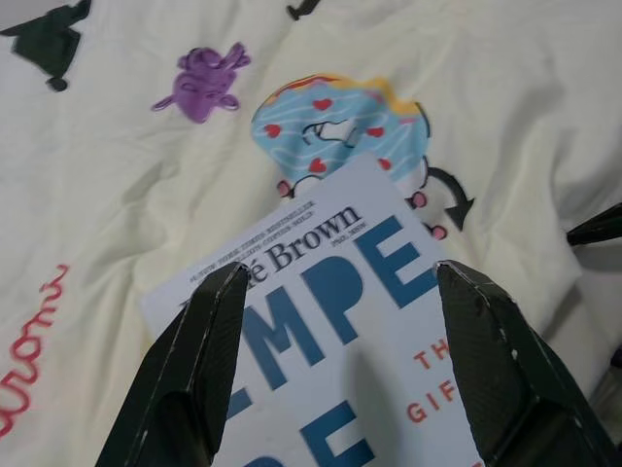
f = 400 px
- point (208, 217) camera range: 274 millimeters.
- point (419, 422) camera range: 170 millimeters.
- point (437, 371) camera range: 177 millimeters.
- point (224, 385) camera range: 87 millimeters.
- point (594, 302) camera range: 225 millimeters.
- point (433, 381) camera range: 176 millimeters.
